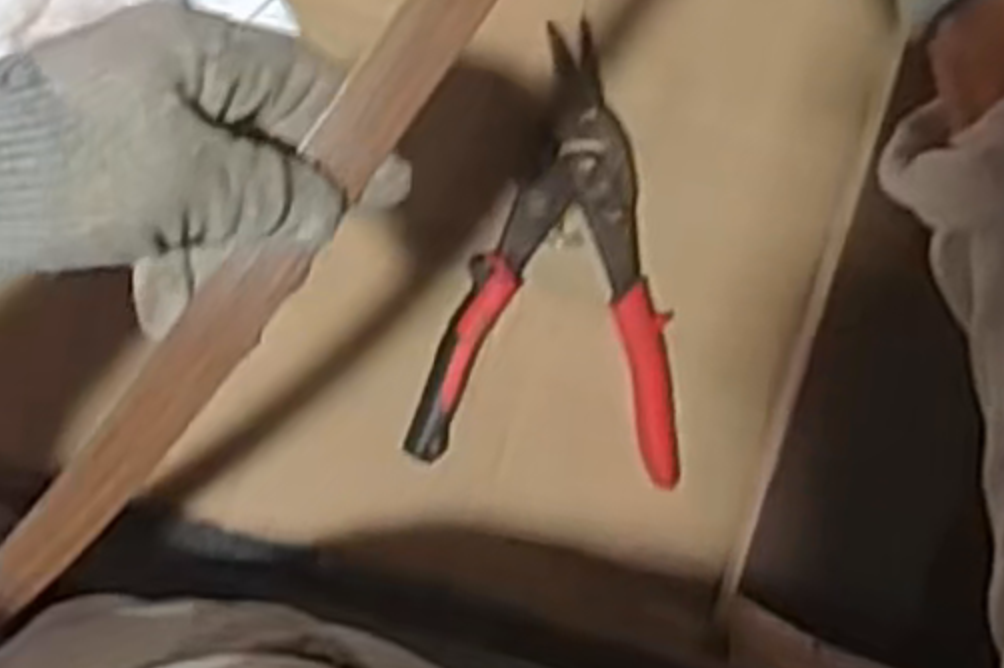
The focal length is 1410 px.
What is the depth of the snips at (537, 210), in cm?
73.2
